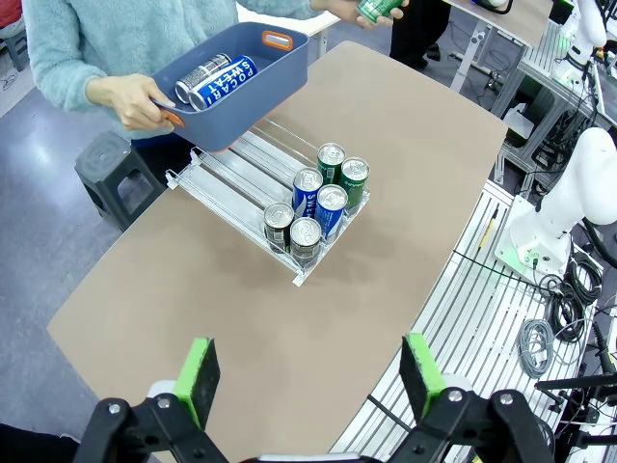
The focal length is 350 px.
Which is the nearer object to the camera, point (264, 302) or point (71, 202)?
point (264, 302)

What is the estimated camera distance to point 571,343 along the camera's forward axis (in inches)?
29.40

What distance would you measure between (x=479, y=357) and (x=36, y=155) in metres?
2.685

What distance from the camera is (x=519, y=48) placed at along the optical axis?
2.753m

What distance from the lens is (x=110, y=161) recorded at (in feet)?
4.369

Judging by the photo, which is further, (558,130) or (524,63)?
(558,130)

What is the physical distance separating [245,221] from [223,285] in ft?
0.469

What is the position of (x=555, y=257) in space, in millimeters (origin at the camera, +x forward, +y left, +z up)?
(775, -664, -59)

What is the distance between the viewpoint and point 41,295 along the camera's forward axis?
142.5 centimetres

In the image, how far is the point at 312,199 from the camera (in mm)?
609

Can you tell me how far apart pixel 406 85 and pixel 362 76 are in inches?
5.16

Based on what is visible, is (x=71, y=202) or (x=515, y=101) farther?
(x=515, y=101)

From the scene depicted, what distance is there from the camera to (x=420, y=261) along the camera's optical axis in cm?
69.5

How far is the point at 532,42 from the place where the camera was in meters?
1.217

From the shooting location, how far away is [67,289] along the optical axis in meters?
1.460

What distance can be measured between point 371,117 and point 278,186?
12.86 inches

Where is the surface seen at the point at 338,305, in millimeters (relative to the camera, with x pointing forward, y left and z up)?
(648, -55, -133)
